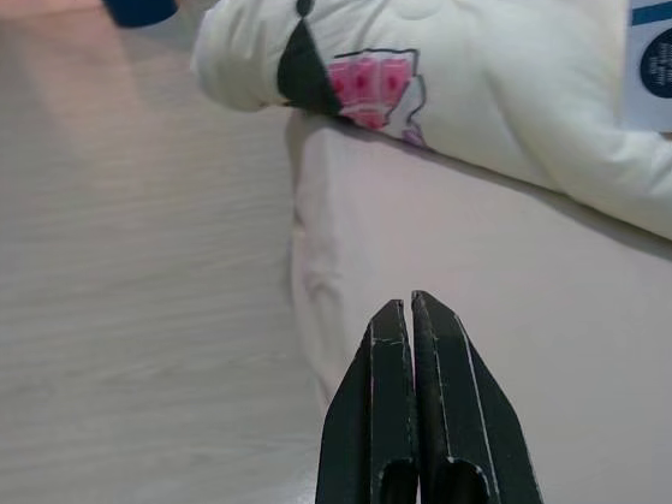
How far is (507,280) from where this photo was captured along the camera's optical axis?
0.276 metres

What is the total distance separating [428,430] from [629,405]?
197 mm

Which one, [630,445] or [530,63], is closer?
[630,445]

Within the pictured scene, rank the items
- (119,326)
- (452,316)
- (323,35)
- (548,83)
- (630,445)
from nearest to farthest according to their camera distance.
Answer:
(452,316)
(630,445)
(548,83)
(323,35)
(119,326)

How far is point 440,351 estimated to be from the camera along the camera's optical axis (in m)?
0.082

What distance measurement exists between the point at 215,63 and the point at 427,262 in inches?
11.48

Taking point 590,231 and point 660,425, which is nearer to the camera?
point 660,425

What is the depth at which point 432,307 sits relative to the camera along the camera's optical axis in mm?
95

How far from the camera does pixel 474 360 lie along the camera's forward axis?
0.269 feet

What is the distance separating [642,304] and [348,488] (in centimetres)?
24.9

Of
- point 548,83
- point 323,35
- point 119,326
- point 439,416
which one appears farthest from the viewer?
point 119,326

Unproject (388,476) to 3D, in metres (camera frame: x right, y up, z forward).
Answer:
(0.007, -0.031, 0.067)

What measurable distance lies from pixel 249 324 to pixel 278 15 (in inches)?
20.95

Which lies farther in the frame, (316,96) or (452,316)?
(316,96)

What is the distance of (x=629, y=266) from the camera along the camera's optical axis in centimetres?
27.1

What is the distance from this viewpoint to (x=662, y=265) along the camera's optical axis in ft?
0.880

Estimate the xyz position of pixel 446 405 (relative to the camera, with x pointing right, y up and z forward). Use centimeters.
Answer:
(1.7, -2.3, 7.3)

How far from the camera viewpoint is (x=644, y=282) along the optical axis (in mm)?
263

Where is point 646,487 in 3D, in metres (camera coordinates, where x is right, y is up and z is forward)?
(0.129, -0.098, 0.198)

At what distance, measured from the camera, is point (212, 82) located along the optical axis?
1.551 ft

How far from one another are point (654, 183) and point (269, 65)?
0.292 metres

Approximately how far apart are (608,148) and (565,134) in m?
0.025

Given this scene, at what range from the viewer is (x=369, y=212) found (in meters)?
0.328
